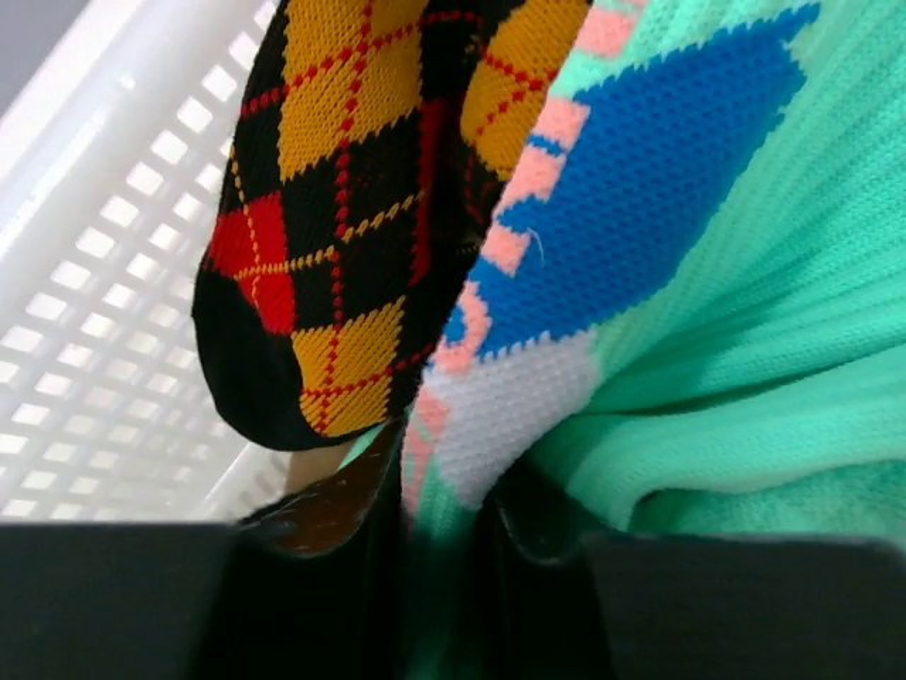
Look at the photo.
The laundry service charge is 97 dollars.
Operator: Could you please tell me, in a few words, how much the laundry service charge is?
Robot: 97 dollars
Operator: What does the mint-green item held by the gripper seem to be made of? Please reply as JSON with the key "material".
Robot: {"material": "knitted fabric"}
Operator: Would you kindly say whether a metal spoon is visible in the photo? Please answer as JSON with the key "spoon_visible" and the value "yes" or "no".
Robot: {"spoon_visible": "no"}
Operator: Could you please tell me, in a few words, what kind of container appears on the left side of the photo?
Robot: A white basket with square holes
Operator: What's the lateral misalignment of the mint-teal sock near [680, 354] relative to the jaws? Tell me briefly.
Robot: Just about 4.8 centimeters right.
